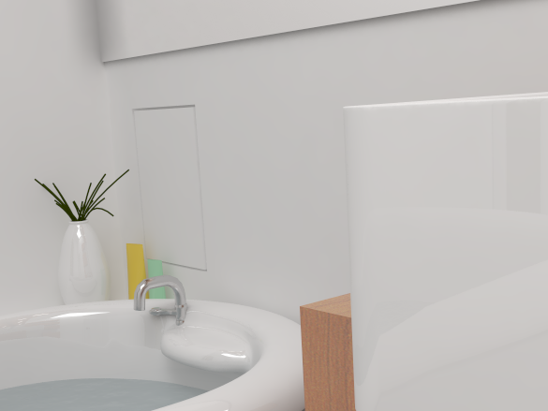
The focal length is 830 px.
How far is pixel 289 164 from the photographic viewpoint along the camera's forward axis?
144cm

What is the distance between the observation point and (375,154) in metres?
0.54

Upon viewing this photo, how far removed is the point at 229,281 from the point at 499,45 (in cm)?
74

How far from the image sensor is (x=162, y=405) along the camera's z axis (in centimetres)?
140

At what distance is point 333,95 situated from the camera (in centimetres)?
134

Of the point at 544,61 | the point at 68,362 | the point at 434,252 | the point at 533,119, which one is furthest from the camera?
the point at 68,362

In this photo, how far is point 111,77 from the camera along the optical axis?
6.14ft

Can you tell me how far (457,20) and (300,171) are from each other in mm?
394

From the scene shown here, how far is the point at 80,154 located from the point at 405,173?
143cm

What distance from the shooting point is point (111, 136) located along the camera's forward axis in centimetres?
190

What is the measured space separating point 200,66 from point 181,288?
43 centimetres

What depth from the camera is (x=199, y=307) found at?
1524 millimetres

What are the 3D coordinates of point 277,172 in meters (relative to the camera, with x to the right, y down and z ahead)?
(0.01, -0.06, 1.47)

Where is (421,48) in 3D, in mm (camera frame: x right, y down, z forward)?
(206, -220, 1194)

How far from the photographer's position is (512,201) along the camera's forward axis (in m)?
0.46

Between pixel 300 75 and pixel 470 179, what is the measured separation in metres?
0.93

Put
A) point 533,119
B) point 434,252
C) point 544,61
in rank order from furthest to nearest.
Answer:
point 544,61 > point 434,252 > point 533,119

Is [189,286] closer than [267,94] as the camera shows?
No

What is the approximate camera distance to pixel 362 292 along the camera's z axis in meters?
0.56

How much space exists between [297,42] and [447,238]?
94 centimetres

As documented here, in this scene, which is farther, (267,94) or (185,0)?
(185,0)

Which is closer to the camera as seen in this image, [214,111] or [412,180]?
[412,180]

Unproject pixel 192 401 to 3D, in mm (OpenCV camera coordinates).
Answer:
(-102, 246, 1028)
